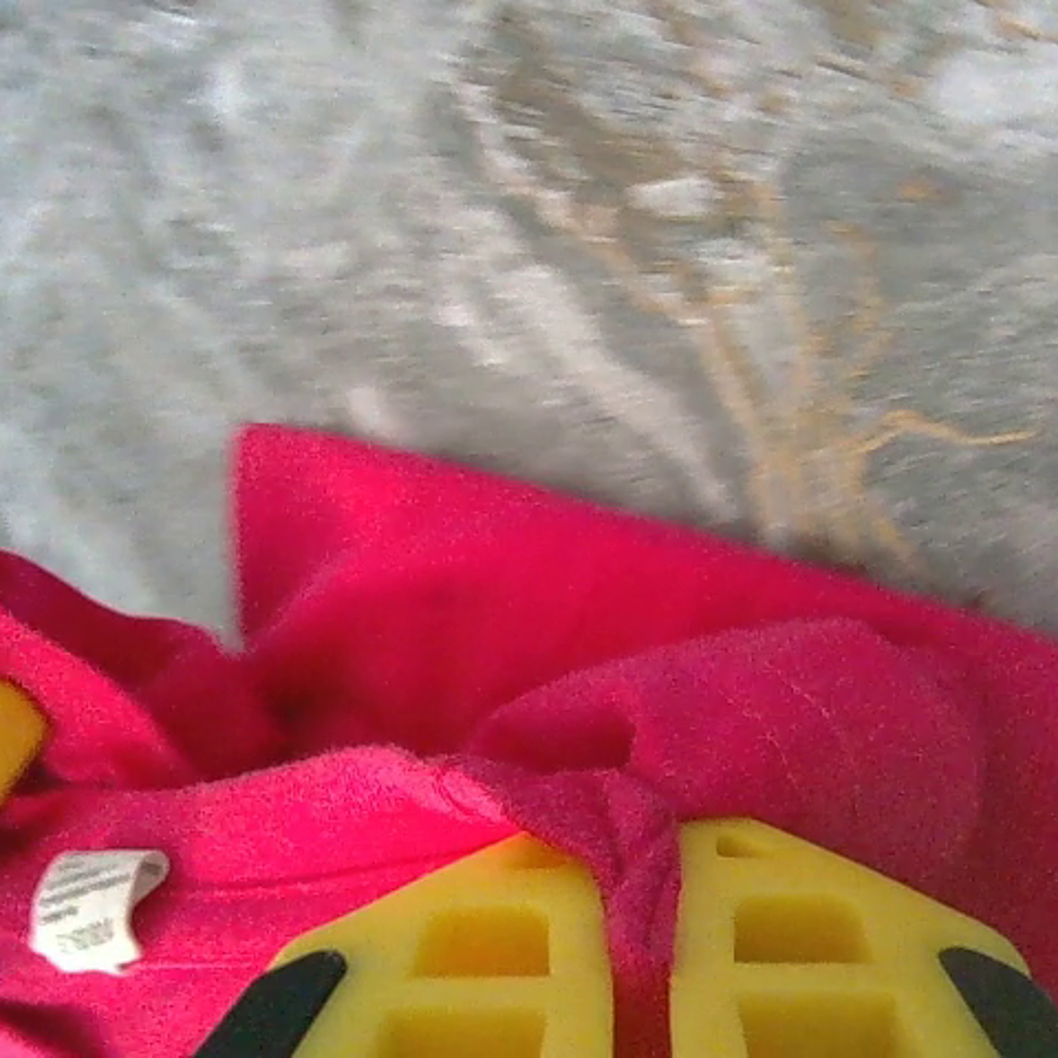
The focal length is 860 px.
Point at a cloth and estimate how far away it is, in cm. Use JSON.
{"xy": [479, 655], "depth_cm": 16.3}
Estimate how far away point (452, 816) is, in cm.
9.5
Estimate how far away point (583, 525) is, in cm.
15.7
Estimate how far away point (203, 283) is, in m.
0.25
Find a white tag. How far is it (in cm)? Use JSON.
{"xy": [87, 893], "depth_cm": 13.1}
